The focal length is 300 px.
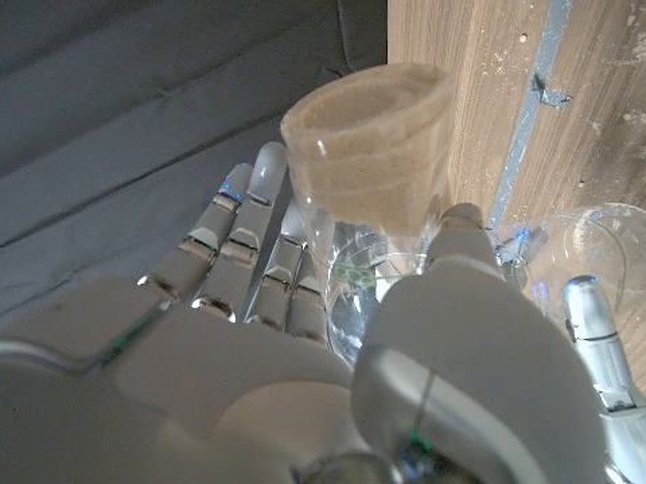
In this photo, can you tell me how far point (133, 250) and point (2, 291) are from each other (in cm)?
20.6

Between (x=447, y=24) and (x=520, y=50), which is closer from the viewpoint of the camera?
(x=520, y=50)

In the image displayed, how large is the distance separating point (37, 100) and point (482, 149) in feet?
1.908

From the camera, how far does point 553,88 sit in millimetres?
322

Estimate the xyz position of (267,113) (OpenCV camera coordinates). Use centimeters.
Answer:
(-9.4, -19.3, 48.9)

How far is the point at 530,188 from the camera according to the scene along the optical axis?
387mm

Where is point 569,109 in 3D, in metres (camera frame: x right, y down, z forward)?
(0.236, -0.118, 0.316)

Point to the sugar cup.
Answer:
(370, 151)

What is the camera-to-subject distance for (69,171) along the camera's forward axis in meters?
0.405

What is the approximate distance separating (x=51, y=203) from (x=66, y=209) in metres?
0.019

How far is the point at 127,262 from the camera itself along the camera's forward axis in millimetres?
510

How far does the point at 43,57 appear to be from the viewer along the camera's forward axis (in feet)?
1.109

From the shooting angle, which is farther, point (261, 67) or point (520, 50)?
point (261, 67)

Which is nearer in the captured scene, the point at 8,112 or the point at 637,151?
the point at 637,151

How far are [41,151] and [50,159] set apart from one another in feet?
0.043

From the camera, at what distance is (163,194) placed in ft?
1.572

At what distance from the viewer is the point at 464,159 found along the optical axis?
1.522 ft

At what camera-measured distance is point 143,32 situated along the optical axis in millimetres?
369
